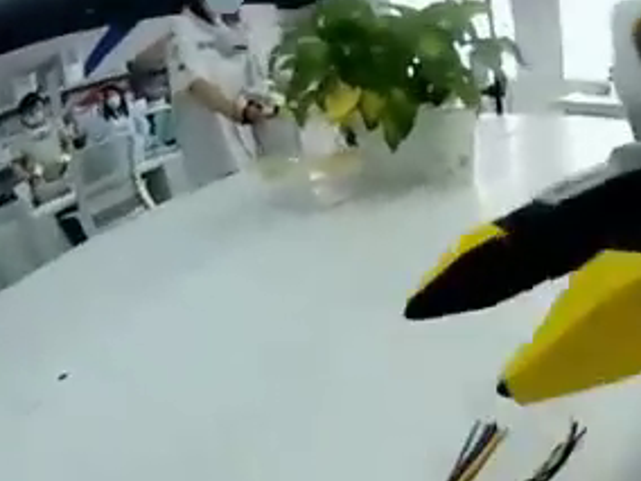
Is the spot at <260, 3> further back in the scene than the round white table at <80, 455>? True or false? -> True.
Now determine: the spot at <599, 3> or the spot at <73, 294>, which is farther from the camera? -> The spot at <599, 3>.
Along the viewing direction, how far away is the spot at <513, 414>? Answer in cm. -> 21.8 centimeters.
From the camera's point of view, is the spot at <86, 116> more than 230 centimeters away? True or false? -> True.
